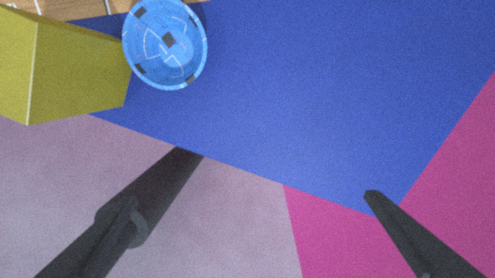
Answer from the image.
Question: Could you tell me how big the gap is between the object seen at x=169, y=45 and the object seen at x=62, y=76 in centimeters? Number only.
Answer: 0.5

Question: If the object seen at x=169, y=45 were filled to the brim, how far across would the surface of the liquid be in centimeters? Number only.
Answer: 8.6

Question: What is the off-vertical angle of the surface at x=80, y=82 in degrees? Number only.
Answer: 0

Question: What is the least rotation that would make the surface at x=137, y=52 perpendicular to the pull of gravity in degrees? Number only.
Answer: 57

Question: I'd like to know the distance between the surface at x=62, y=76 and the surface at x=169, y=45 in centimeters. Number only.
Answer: 11.6

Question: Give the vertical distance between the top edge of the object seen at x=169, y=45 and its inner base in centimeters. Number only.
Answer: 3.2

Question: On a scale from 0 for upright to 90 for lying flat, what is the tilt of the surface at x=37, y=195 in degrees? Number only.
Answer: 0

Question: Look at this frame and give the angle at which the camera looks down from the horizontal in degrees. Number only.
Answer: 73

